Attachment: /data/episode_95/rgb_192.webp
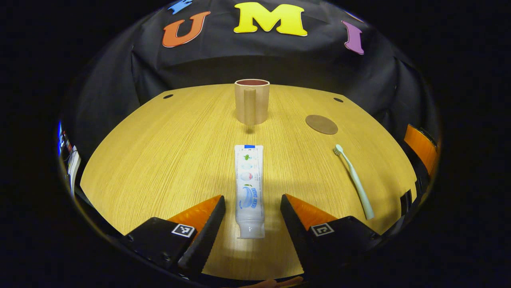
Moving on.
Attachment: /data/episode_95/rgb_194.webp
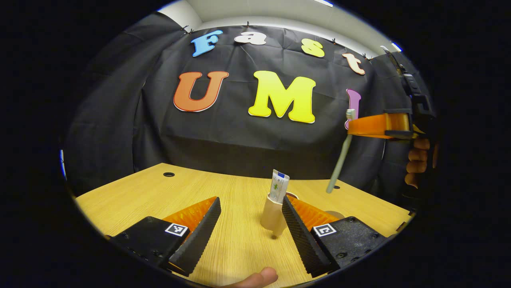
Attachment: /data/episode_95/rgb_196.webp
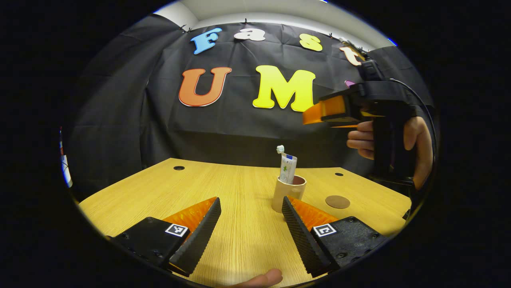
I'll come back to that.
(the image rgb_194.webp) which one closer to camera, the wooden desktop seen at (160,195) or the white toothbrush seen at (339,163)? That would be the white toothbrush.
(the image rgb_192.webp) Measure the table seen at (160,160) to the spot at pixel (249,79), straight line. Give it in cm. Best guess: 26.4 cm.
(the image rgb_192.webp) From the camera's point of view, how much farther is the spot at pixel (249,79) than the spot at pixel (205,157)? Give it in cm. 4.6 cm behind.
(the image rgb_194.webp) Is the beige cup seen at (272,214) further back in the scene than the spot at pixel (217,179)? No.
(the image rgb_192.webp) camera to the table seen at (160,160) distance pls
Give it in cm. Depth: 19.0 cm.
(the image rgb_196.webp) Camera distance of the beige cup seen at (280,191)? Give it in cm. Looks like 26.5 cm.
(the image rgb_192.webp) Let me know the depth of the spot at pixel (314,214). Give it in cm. 9.3 cm from the camera.
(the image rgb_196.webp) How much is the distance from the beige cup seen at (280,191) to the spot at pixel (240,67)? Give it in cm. Just about 67.6 cm.
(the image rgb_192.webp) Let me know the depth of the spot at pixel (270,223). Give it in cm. It's roughly 13.0 cm from the lens.
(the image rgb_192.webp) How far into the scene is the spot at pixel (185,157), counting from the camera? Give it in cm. I'd say 20.0 cm.
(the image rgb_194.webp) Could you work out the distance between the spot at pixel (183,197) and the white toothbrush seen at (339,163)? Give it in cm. The distance is about 39.2 cm.
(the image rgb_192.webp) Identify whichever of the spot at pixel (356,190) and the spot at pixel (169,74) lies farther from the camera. The spot at pixel (169,74) lies farther out.
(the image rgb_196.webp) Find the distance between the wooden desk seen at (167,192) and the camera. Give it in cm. Looks like 26.9 cm.
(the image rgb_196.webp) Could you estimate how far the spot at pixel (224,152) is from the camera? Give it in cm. About 60.3 cm from the camera.
